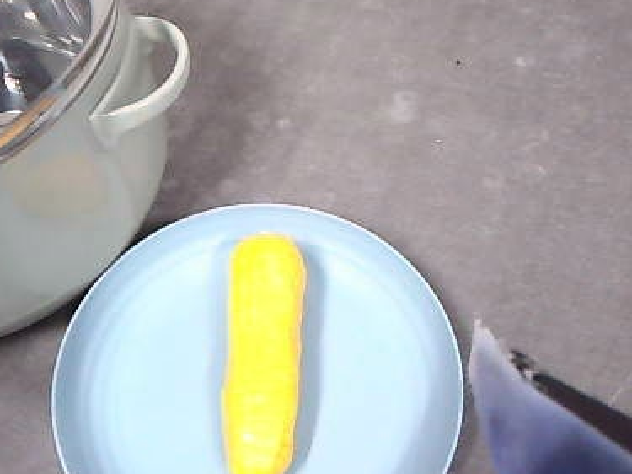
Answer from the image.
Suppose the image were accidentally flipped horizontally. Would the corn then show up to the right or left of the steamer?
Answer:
left
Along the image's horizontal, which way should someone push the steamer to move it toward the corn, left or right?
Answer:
right
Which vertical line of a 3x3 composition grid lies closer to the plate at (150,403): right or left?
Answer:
left
